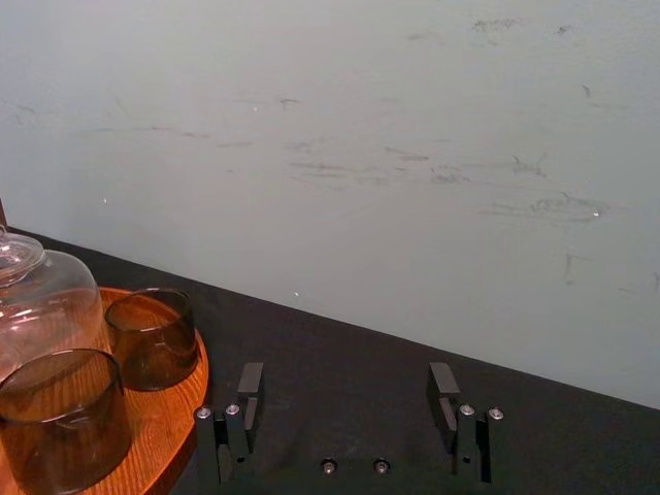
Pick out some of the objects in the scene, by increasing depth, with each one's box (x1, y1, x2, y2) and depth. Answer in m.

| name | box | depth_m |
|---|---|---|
| round wooden tray | [0, 288, 209, 495] | 0.291 |
| brown glass cup | [105, 289, 198, 391] | 0.302 |
| clear glass teapot | [0, 225, 107, 381] | 0.316 |

